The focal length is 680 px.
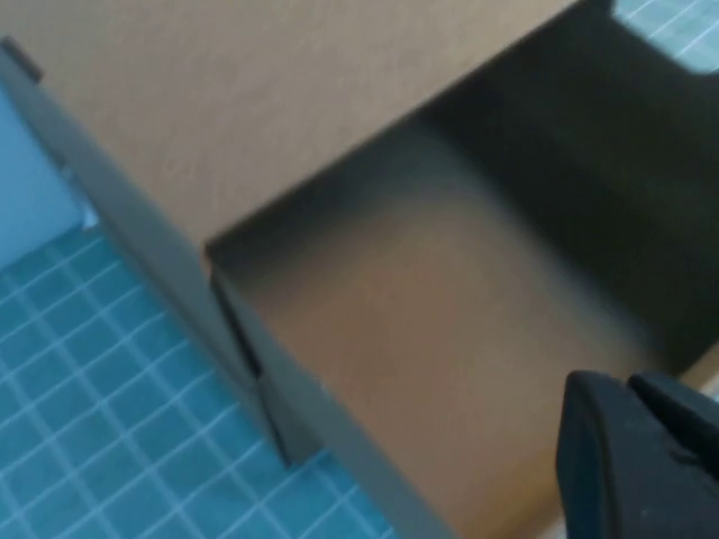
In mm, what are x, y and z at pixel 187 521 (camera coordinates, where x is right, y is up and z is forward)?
(-131, -184, 516)

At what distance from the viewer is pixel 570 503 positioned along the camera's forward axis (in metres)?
0.110

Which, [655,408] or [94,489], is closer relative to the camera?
[655,408]

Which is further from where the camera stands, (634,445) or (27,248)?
(27,248)

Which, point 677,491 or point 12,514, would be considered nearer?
point 677,491

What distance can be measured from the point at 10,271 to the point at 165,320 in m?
0.178

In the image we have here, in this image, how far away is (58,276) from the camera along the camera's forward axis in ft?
2.172

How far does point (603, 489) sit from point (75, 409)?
572mm

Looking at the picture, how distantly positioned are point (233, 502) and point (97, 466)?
121 millimetres

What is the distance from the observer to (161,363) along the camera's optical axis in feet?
1.950

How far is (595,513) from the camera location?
3.74 inches

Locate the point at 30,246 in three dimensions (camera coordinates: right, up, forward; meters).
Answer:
(-0.312, 0.028, 0.650)

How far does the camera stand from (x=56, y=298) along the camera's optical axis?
2.126 feet

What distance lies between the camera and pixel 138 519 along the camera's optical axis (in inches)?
20.42

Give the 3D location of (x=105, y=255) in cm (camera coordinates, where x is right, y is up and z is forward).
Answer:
(-25.0, 2.0, 66.9)

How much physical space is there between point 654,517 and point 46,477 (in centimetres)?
57.2

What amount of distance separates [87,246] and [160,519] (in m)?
0.291

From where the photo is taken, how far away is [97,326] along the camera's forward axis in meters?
0.624

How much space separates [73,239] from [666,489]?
2.253ft

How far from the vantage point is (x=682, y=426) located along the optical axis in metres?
0.097

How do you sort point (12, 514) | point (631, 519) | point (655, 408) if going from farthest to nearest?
point (12, 514) → point (655, 408) → point (631, 519)

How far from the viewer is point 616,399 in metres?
0.104

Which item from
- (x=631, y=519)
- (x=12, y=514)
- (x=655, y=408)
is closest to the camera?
(x=631, y=519)
